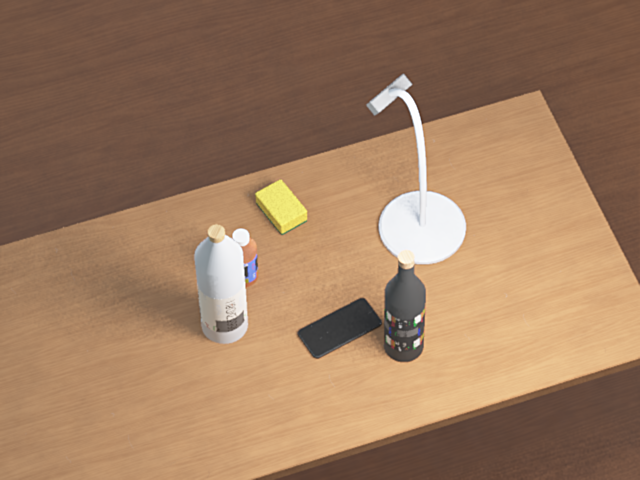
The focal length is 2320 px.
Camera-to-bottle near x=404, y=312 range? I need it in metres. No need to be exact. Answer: 4.2
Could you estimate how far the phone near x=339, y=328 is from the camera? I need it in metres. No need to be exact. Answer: 4.4
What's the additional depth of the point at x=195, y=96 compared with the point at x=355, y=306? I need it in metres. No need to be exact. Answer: 1.2
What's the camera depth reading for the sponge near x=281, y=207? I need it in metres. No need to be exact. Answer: 4.5
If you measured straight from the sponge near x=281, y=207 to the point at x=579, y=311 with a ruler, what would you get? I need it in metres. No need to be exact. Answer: 0.6
